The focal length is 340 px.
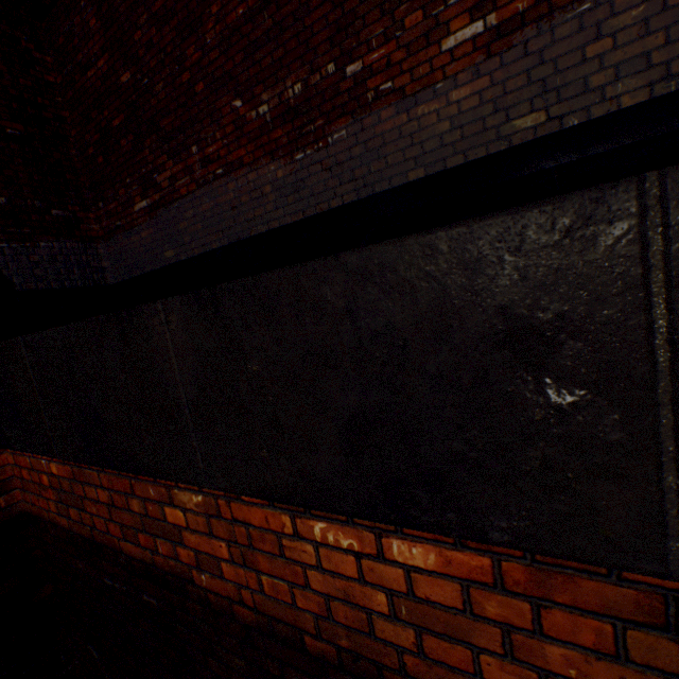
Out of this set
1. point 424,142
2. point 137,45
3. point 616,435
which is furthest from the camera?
point 137,45

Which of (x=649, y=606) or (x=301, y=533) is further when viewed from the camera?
(x=301, y=533)

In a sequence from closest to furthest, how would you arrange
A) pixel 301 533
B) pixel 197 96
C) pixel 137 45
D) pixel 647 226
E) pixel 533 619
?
pixel 647 226, pixel 533 619, pixel 301 533, pixel 197 96, pixel 137 45

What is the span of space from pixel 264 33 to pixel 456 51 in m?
1.91

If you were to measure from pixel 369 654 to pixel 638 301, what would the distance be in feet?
4.17

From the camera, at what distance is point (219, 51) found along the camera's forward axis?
354 cm

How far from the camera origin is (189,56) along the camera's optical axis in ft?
12.3

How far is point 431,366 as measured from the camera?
730 mm

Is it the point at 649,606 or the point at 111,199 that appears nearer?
the point at 649,606

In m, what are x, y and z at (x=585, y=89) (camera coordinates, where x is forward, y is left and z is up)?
(2.23, -1.61, 1.64)

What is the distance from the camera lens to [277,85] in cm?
329

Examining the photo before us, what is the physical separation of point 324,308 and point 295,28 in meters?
3.58

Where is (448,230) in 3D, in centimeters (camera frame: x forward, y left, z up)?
(66, -21, 21)

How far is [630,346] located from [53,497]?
3.06 metres

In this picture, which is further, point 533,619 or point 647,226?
point 533,619

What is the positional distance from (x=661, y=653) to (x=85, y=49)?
23.6ft

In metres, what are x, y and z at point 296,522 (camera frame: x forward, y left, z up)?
(1.14, 0.14, -0.61)

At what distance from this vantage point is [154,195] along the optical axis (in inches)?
176

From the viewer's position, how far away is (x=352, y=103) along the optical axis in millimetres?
2979

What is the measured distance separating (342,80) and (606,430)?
11.3 feet

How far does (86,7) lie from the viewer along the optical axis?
14.3 ft

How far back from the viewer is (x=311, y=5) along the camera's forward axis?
2.98 m

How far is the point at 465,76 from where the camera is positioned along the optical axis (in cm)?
254
